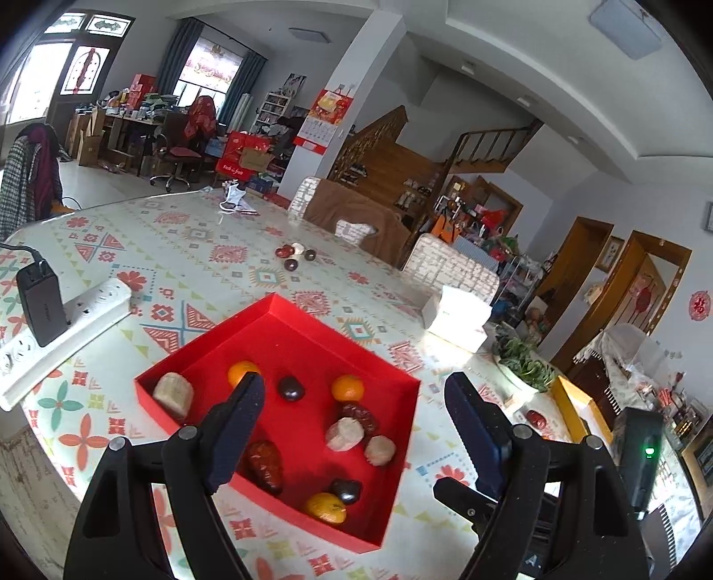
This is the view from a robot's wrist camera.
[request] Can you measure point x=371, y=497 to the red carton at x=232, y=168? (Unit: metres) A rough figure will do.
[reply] Around 2.9 m, point to point.
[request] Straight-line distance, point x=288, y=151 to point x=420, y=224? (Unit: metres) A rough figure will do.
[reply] Looks like 1.6 m.
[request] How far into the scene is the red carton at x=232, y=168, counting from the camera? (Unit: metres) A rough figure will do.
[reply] I'd estimate 2.3 m.
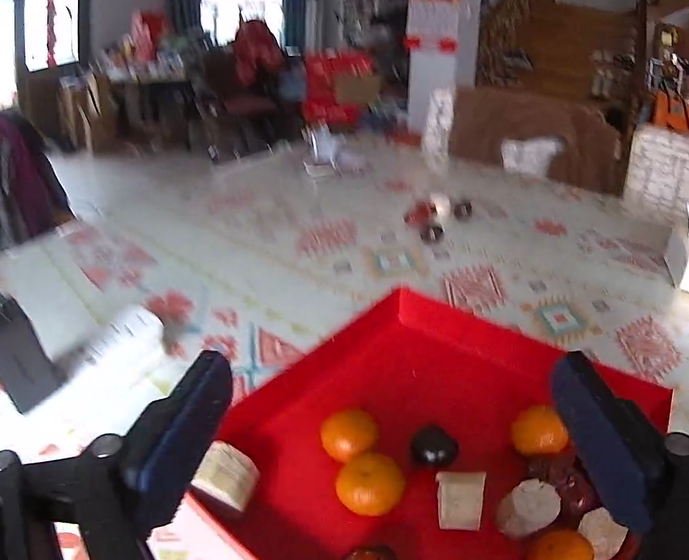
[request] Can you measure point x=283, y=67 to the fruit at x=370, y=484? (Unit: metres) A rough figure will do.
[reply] Around 3.7 m, point to point.
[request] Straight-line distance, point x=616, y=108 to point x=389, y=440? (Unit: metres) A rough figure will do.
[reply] Looks like 3.4 m.
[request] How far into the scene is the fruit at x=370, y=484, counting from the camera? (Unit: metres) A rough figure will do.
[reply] I'd estimate 0.2 m.
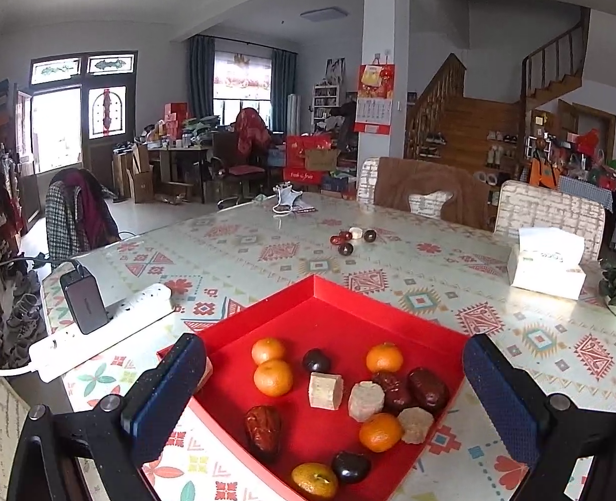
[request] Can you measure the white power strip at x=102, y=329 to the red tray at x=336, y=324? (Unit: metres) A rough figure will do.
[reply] Around 0.3 m, point to point.
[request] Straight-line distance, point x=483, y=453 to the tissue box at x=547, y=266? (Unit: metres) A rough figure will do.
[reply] Looks like 0.4 m.
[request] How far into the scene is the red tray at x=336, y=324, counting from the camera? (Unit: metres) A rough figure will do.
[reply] I'd estimate 0.4 m.
